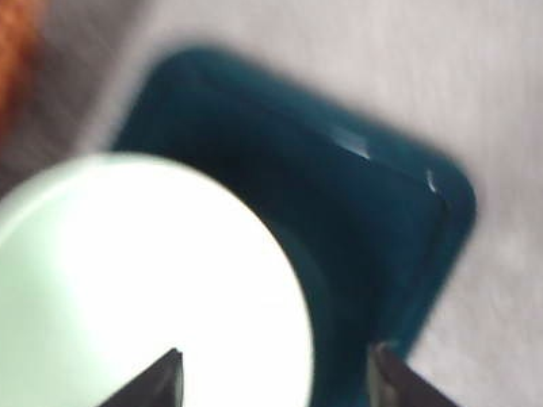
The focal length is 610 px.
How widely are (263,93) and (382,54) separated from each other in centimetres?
5.5

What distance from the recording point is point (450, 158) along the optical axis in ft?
0.832

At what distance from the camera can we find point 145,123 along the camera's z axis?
11.12 inches

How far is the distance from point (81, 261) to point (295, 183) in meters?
0.095

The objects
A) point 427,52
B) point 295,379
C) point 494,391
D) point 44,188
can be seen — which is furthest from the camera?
point 427,52

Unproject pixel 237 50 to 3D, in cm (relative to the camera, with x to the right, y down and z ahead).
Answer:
(-1.6, -7.0, 28.3)

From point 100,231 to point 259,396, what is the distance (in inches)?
3.43

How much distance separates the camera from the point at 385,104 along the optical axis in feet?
0.884

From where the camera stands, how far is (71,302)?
251 millimetres

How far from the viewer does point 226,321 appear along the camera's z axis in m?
0.250

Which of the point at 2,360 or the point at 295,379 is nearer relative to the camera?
the point at 295,379

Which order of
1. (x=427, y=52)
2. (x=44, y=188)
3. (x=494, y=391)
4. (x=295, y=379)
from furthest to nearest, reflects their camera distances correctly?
(x=427, y=52) > (x=494, y=391) > (x=44, y=188) > (x=295, y=379)

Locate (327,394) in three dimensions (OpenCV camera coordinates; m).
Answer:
(0.023, 0.080, 0.254)

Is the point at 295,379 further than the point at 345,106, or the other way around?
the point at 345,106

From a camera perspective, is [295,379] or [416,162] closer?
[295,379]

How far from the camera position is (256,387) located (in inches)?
9.15

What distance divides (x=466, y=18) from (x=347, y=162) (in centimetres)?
8.2

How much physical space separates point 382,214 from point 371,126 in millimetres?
38

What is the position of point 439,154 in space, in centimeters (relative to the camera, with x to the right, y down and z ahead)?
(7.0, -2.0, 25.5)

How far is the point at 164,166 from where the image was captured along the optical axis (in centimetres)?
21.7

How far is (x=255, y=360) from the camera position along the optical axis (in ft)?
0.789

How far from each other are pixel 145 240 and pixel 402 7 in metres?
0.152

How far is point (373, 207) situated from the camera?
0.261 meters
